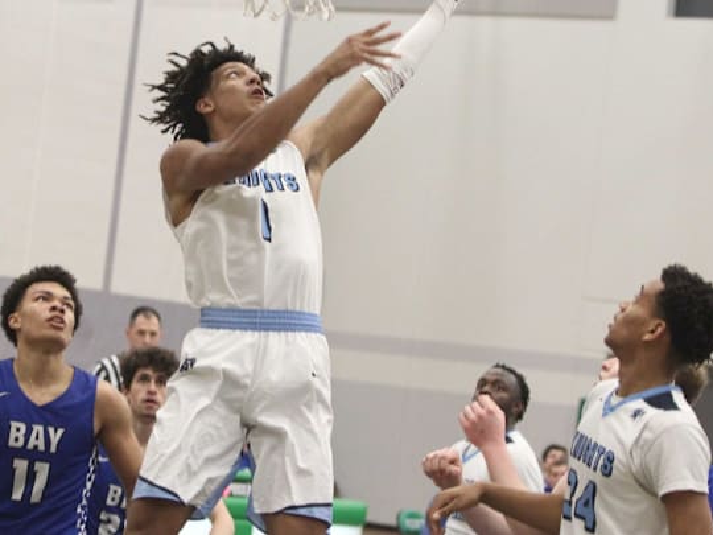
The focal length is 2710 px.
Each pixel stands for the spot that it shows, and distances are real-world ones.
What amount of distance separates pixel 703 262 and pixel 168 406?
21.6 m

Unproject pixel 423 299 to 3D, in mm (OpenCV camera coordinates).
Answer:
(770, 366, 31374)

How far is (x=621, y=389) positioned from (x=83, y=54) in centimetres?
1937

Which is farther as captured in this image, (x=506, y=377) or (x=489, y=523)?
(x=506, y=377)

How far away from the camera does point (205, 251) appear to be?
8.17m

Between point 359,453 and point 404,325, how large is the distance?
158 centimetres

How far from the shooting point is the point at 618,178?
1178 inches

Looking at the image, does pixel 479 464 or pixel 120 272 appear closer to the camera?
pixel 479 464

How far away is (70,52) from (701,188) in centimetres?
722

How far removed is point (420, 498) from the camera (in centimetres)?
3101

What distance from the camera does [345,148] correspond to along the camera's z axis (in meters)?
9.00

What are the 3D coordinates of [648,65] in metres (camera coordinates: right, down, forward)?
(3.21, -2.22, 29.79)

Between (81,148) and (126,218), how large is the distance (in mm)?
1202

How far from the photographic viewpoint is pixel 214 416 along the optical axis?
785 centimetres

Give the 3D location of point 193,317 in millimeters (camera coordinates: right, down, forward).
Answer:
(-1768, 544, 29427)

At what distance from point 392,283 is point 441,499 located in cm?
2391

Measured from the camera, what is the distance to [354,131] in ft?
29.2

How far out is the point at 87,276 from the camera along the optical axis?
27.1 metres

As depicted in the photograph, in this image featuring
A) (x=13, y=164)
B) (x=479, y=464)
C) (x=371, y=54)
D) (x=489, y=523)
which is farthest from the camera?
(x=13, y=164)

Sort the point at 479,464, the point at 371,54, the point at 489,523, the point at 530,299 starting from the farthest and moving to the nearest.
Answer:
the point at 530,299 > the point at 479,464 > the point at 489,523 > the point at 371,54

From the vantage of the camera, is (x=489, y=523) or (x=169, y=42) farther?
(x=169, y=42)

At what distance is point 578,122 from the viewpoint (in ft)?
99.5

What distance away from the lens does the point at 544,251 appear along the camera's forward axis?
30426 millimetres
